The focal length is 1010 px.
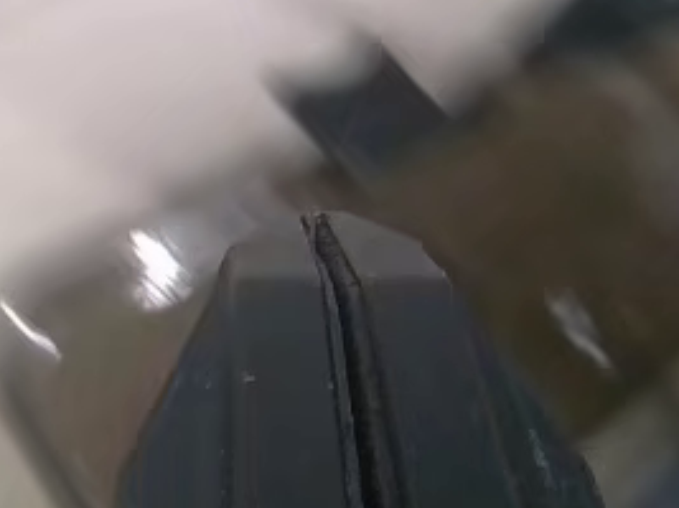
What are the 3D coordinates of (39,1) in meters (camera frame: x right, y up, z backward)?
(-0.085, 0.072, -0.274)

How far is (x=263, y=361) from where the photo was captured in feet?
0.231

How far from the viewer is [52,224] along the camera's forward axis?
215 millimetres

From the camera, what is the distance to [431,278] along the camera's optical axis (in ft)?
0.265

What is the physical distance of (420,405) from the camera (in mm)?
69

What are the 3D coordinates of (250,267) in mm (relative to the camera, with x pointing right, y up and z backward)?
(-7, -1, -81)

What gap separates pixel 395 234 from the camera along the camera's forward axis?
87 mm

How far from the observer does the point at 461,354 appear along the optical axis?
0.074 m

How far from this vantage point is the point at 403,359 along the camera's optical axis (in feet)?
0.237

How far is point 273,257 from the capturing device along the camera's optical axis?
3.25 inches

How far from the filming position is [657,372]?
0.218 m
